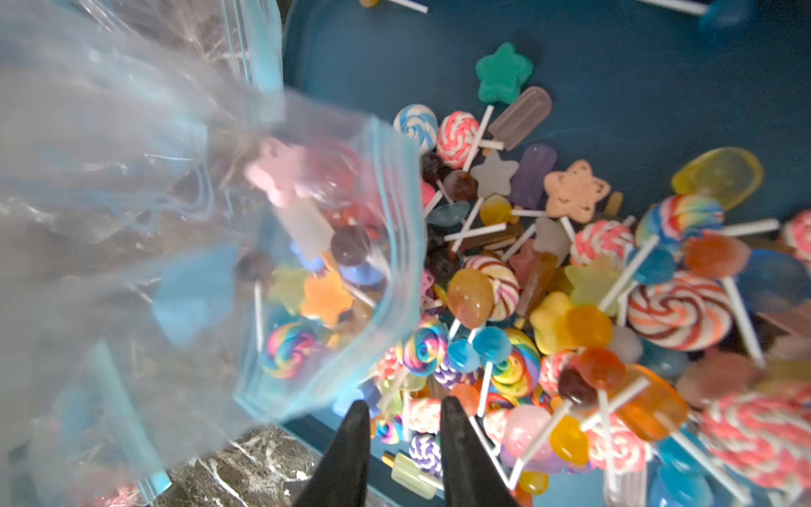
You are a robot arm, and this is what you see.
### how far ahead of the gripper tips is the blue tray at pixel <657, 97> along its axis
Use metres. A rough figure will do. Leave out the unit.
0.07

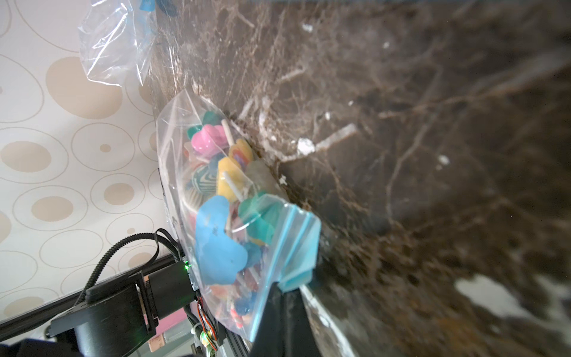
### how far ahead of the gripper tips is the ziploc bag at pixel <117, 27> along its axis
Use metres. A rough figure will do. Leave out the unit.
0.18

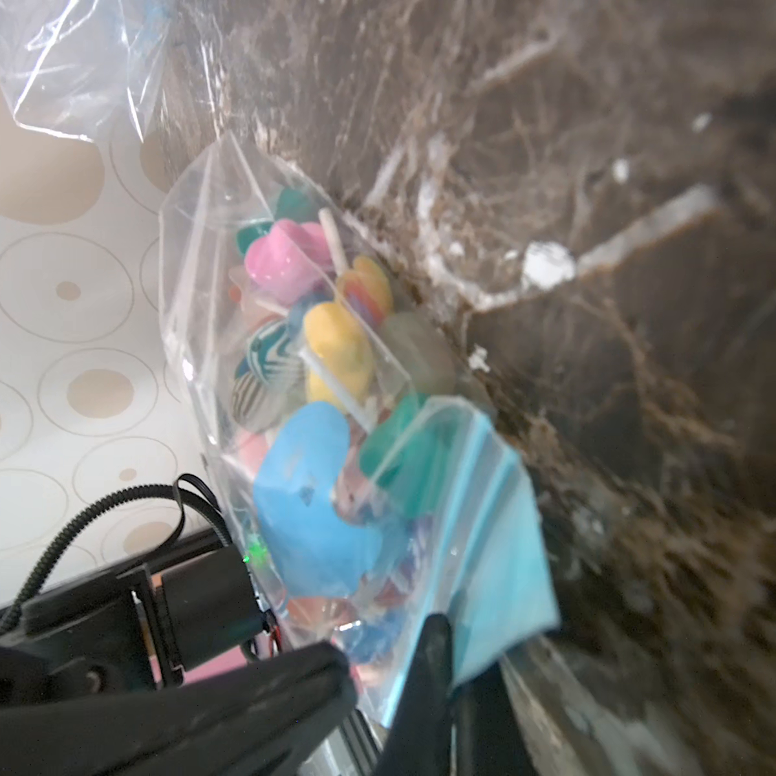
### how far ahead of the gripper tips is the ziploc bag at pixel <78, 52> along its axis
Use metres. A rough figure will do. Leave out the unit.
0.18

